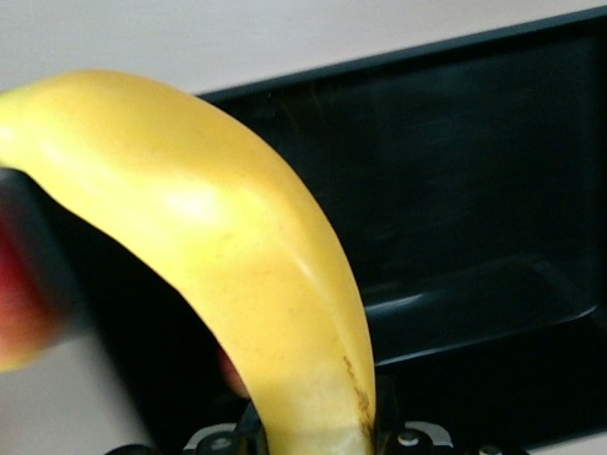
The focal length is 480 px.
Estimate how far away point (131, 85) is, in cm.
10.6
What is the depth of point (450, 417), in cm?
32.6
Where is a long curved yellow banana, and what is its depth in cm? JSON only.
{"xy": [140, 157], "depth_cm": 9.7}
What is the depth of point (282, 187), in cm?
10.8
